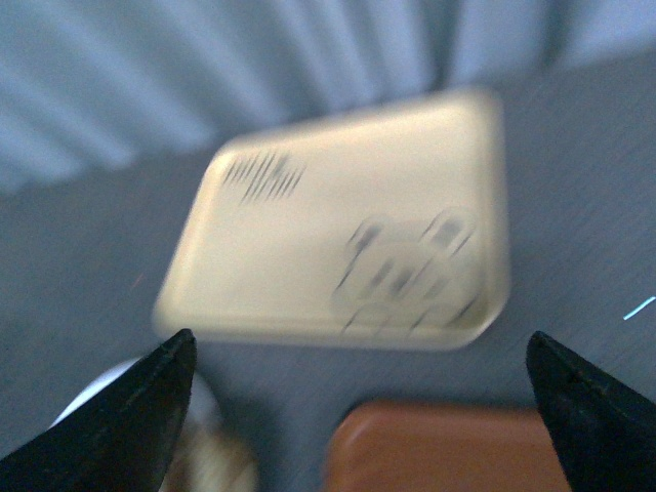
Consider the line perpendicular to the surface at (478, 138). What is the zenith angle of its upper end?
4 deg.
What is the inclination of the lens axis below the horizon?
52 deg.
